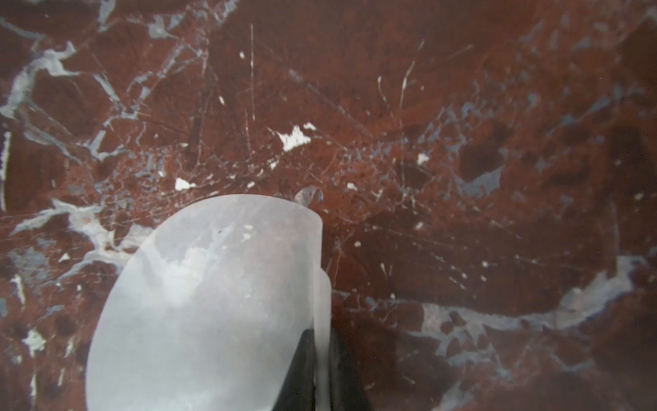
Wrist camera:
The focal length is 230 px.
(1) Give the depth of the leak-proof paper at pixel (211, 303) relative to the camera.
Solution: about 9.6 cm
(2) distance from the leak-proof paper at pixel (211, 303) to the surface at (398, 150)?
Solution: about 9.8 cm
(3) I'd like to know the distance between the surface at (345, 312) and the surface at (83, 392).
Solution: about 12.3 cm
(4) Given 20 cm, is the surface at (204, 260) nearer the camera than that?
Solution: yes
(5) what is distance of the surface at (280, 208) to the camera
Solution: about 9.5 cm
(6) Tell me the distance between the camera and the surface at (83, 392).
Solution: about 9.9 cm
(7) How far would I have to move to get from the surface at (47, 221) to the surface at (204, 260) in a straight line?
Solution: about 7.2 cm
